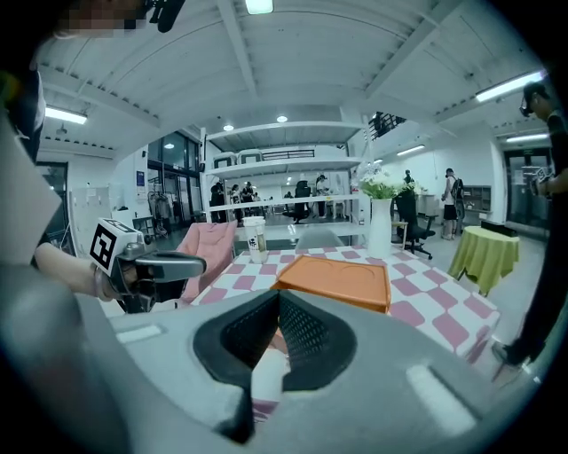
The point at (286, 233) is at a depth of 155.9 cm.
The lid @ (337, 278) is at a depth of 28.0 cm.
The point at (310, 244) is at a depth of 87.8 cm.
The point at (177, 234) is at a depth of 409.3 cm.
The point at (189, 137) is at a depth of 475.7 cm.
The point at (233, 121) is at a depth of 333.6 cm.
